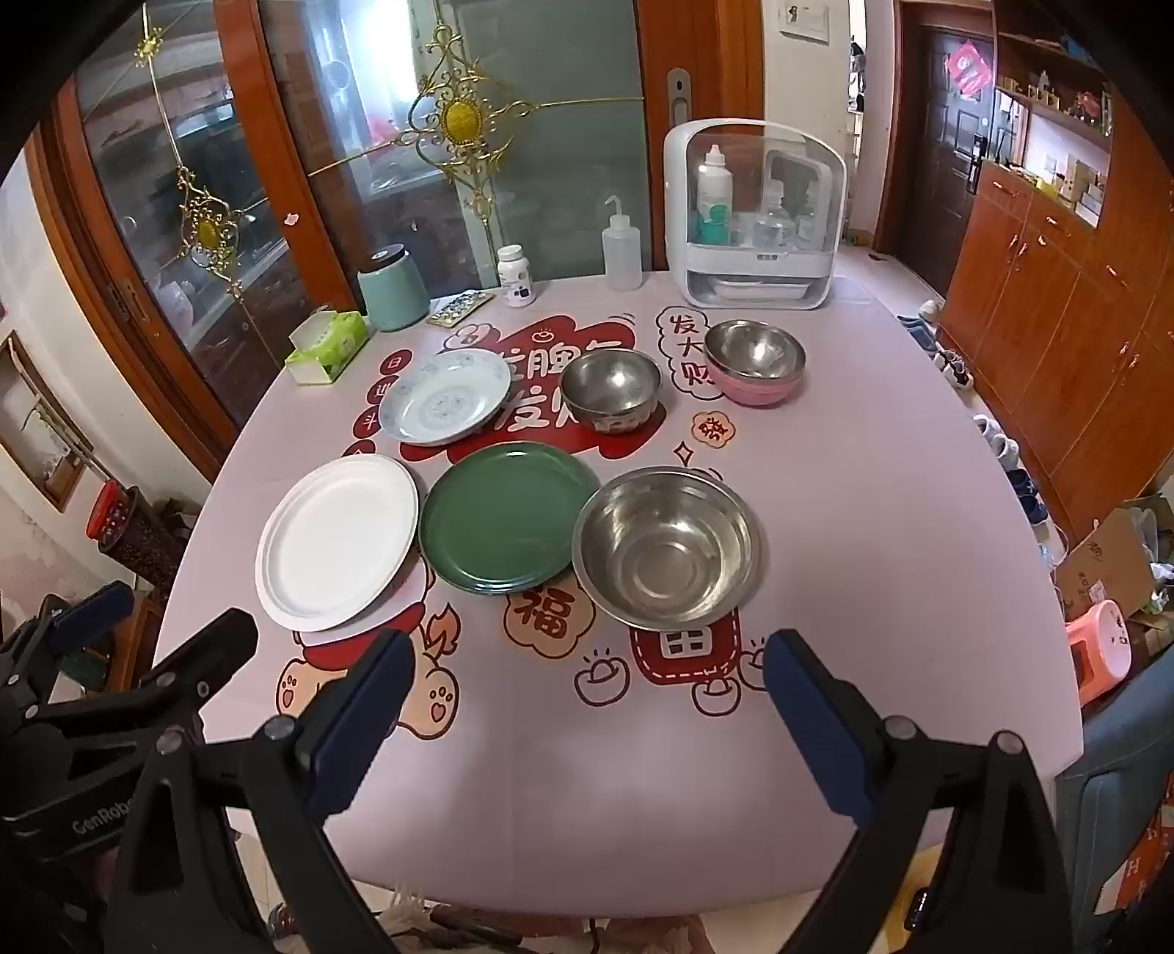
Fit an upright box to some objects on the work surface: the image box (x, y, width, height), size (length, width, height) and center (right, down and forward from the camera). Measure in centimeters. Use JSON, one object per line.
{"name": "large metal bowl", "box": [572, 467, 189, 165], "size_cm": [15.0, 13.3, 4.7], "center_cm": [6.9, 6.3, 37.5]}

